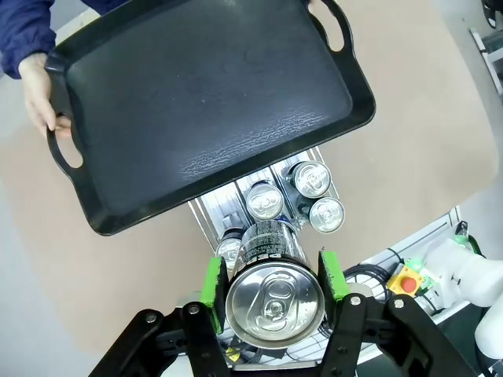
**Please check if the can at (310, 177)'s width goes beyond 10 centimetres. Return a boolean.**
False

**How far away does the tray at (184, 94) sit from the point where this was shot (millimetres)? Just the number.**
332

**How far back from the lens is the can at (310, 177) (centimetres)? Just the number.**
38.2

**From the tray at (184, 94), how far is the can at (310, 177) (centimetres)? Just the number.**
19.7

